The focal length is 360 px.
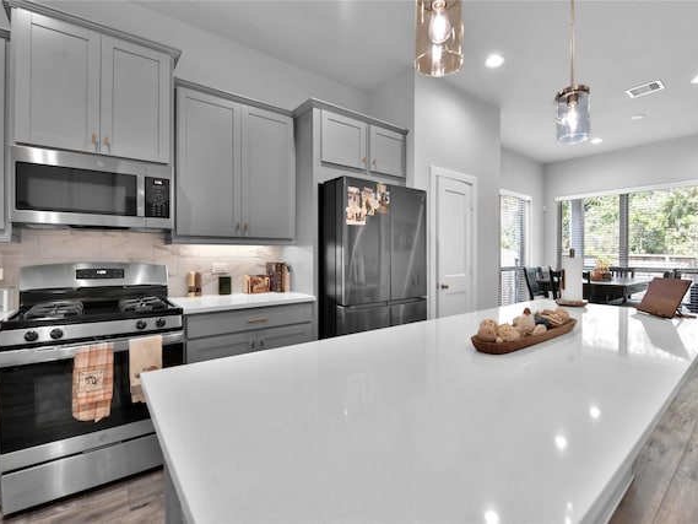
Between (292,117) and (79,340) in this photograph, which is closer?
(79,340)

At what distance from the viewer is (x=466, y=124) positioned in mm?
3888

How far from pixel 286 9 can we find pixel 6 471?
10.4 feet

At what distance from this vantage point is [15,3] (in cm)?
198

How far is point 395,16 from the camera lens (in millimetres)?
2684

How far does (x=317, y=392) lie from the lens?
0.87 metres

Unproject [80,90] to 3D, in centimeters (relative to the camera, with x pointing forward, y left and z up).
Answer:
(215, 152, 97)

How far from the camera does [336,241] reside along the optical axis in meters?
2.73

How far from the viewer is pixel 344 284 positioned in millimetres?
2677

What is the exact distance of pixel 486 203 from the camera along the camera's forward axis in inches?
163

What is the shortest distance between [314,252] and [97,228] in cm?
141

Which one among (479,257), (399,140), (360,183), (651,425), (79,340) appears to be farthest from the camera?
(479,257)

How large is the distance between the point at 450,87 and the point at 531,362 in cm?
340

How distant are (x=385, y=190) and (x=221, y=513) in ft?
8.64

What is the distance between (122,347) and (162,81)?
5.40 ft

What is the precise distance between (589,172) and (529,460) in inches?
280

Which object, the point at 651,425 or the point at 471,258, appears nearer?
the point at 651,425

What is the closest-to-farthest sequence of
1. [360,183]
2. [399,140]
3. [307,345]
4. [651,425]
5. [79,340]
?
[651,425], [307,345], [79,340], [360,183], [399,140]

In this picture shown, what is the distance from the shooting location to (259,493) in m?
0.50

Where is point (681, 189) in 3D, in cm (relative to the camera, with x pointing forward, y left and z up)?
(521, -499, 109)

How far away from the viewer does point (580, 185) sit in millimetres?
6268

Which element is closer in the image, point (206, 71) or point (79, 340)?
point (79, 340)

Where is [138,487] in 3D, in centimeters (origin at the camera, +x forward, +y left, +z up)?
(199, 111, -119)
